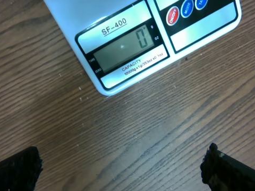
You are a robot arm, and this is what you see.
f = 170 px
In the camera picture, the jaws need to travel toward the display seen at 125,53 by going up.
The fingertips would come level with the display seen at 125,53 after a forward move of 8 centimeters.
